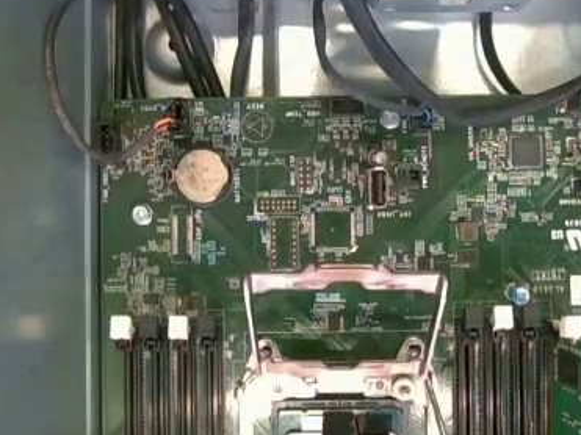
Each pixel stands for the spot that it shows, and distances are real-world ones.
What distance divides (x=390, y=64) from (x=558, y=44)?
0.336 ft

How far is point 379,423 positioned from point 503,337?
88mm

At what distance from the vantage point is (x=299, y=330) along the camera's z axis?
0.236 metres

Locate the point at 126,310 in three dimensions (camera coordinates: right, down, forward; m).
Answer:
(-0.062, 0.035, 0.239)

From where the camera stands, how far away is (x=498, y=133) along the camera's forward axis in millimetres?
232

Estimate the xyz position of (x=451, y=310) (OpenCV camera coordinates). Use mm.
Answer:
(61, 35, 232)

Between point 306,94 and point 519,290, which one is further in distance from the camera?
point 306,94

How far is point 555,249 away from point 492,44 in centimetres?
8.2

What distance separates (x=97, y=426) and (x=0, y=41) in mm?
143

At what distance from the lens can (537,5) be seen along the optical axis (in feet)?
0.800

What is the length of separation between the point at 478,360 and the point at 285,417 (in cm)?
7.4

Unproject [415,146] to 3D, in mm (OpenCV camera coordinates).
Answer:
(48, -27, 234)

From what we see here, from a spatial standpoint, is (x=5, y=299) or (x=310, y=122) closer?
(x=5, y=299)

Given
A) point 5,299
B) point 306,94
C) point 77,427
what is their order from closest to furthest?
point 5,299, point 77,427, point 306,94

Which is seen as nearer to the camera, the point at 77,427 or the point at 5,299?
the point at 5,299

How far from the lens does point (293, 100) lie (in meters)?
0.235

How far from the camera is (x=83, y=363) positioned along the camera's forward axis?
23.0cm

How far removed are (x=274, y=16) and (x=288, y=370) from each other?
0.138 meters

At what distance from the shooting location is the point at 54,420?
0.205m

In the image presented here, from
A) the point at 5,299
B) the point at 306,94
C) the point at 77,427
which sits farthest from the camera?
the point at 306,94

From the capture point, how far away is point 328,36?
0.248 metres

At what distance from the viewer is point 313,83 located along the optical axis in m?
0.248

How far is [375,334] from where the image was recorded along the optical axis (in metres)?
0.234
